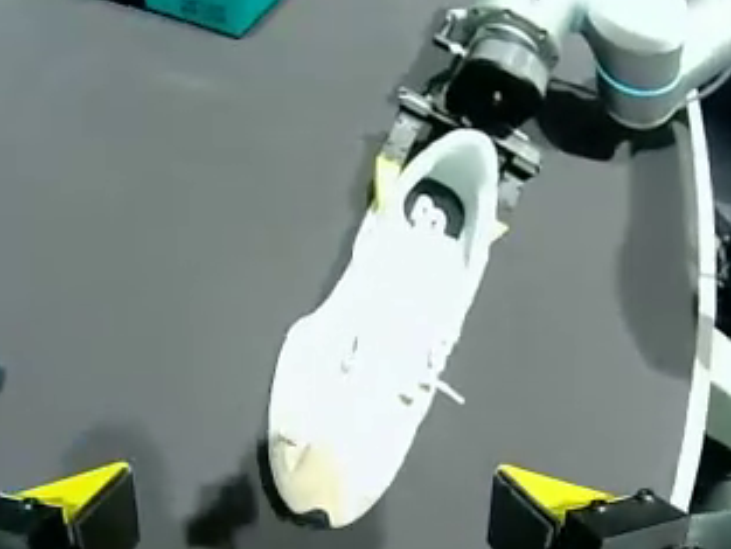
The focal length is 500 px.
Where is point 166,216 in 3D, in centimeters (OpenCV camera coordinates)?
(-16.2, -4.9, 38.1)

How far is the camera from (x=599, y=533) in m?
0.059

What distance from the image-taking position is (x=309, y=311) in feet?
1.256

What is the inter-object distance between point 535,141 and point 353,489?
418 millimetres

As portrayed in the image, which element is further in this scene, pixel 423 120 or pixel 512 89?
pixel 423 120

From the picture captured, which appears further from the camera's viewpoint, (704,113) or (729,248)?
(704,113)

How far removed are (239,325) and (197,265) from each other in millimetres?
60

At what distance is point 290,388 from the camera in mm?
314

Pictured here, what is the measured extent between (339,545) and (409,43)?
514 mm

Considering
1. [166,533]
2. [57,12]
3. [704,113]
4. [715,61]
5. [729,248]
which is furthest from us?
[704,113]

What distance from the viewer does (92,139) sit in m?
0.389

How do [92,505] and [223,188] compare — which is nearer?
[92,505]

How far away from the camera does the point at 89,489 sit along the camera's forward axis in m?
0.081

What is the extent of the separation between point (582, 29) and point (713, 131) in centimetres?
237.3

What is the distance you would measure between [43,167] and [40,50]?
0.545ft

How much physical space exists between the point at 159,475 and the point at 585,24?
1.750 ft

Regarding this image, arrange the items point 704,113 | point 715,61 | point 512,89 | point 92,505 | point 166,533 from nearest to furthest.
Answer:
point 92,505
point 166,533
point 512,89
point 715,61
point 704,113

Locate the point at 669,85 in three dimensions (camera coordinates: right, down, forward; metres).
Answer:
(0.308, -0.193, 0.405)

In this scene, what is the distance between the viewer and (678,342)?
47.8 cm

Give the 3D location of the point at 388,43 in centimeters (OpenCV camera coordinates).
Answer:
(2.9, -26.3, 52.0)

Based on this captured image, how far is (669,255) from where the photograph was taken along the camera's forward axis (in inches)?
20.53

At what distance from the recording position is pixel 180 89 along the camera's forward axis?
430mm

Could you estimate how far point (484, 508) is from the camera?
359 millimetres
